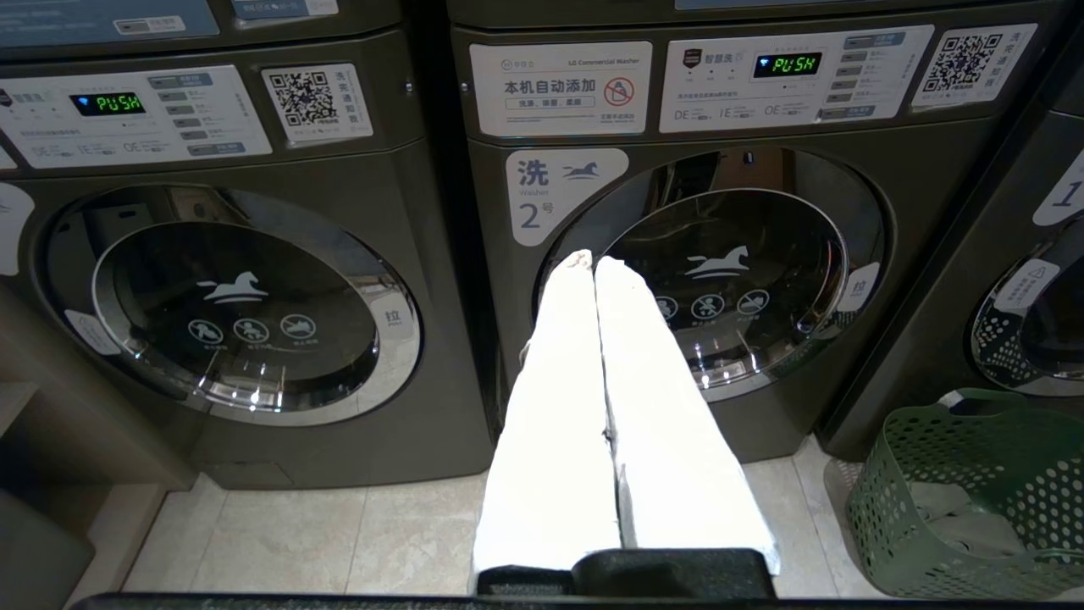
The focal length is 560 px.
Input: How far would I have to move to get from the instruction sticker @ (555, 90) to the green laundry basket @ (1010, 454) in a straight line (cm)? Just the number.
Output: 117.3
Input: Edge to edge, how wide is the instruction sticker @ (555, 90) (cm)? Just the number.
Output: 10.1
Input: Please estimate the real-world length of the instruction sticker @ (555, 90), taking its longest visible dimension. Give it in cm. Just the number.
Output: 19.4
